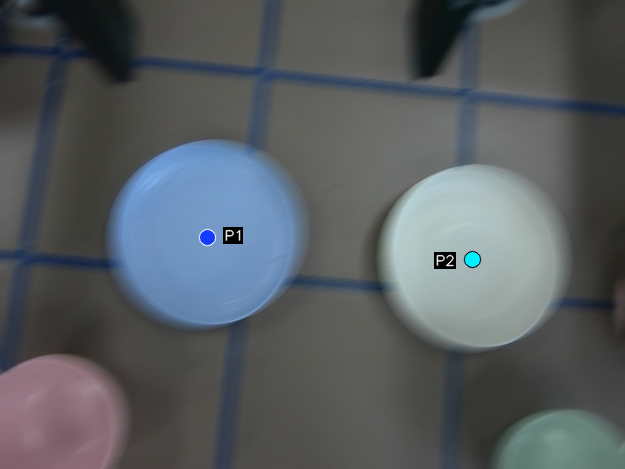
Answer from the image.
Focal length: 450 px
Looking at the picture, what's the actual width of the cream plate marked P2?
197 millimeters.
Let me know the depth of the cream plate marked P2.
513 millimeters.
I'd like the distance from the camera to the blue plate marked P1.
509 millimeters.
